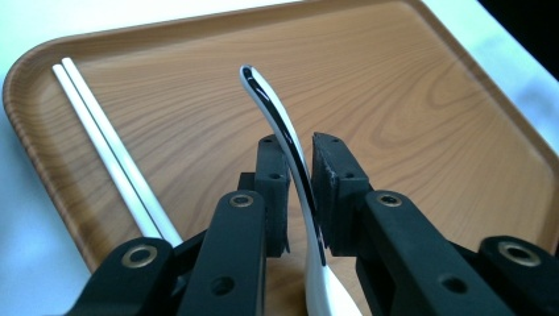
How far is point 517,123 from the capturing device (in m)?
0.30

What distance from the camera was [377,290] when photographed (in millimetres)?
70

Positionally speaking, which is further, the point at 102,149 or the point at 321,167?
the point at 102,149

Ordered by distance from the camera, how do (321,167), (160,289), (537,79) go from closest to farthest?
(160,289)
(321,167)
(537,79)

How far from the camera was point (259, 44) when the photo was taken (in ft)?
0.64

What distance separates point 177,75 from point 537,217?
1.010 feet

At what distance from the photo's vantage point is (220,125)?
15.6cm

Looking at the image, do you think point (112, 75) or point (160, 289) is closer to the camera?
point (160, 289)

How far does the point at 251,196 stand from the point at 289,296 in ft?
0.26

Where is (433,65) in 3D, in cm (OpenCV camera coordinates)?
(15.5, -9.2, 28.4)

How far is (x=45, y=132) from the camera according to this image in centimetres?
12.0

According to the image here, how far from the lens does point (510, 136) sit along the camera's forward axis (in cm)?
28.8

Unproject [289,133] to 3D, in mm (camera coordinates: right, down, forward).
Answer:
(4, -8, 93)

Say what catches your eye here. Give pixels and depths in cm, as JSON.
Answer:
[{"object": "chopsticks", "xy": [111, 154], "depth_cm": 12.6}, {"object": "white spoon", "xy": [284, 138], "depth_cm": 9.3}]

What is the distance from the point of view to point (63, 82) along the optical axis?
130mm

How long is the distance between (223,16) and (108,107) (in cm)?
9.3

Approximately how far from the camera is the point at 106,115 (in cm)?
13.4

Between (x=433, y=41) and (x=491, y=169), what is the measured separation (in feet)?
0.50
